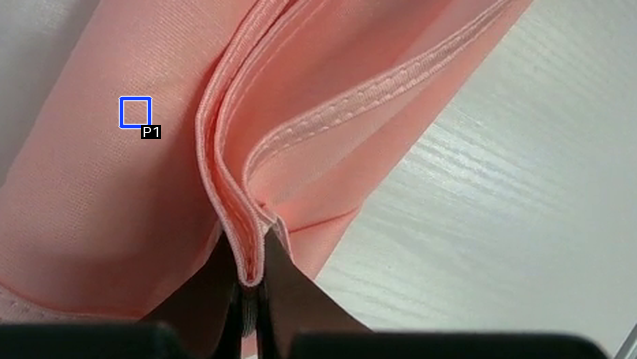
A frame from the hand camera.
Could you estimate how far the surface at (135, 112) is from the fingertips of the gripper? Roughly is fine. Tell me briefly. Something like 47 millimetres.
